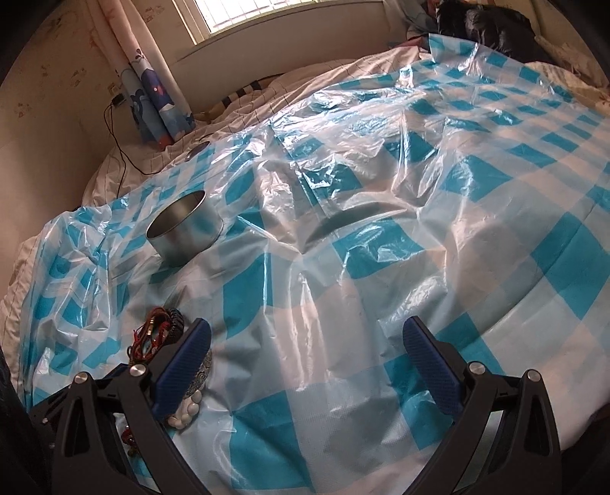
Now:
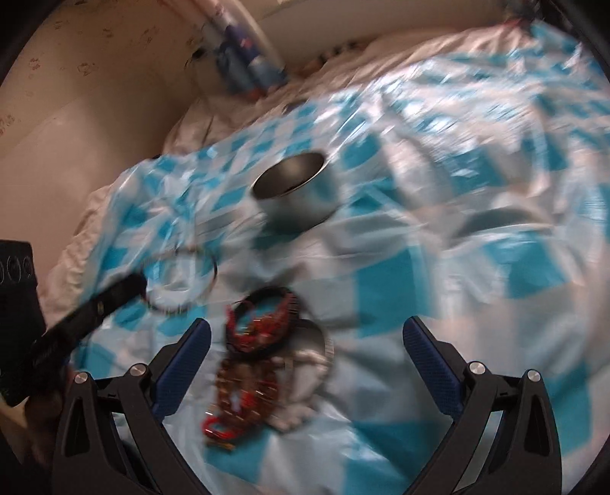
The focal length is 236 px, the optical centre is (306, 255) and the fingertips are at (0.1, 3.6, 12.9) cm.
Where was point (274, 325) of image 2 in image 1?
[164, 342]
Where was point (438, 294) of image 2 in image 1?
[286, 289]
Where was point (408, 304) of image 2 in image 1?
[259, 301]
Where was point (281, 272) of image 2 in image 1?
[171, 298]
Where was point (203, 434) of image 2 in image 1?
[126, 446]
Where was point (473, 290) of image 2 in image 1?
[317, 279]
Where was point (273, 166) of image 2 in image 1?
[165, 209]
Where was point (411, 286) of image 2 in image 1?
[261, 287]
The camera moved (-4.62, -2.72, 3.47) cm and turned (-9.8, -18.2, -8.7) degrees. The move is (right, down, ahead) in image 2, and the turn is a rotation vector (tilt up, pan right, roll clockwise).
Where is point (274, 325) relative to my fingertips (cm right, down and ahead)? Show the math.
In image 1: (164, 342)
Lens distortion: too large to triangulate
Estimated depth ≈ 17.5 cm
Right of the camera ≈ -2.5 cm
Down from the camera ≈ 5.4 cm
Offset = (right, down, depth) − fingertips = (-2.5, 5.4, 17.5) − (0.1, 3.6, 12.9) = (-2.6, 1.8, 4.6) cm
Would the fingertips close on that exact spot? no
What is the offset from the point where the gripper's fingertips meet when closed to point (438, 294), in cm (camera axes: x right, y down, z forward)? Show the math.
In image 1: (286, 289)
Lens distortion: too large to triangulate
Estimated depth ≈ 12.5 cm
Right of the camera ≈ 8.0 cm
Down from the camera ≈ 2.4 cm
Offset = (right, down, depth) − fingertips = (8.0, 2.4, 12.5) − (0.1, 3.6, 12.9) = (7.9, -1.2, -0.4) cm
Would the fingertips close on that exact spot? no
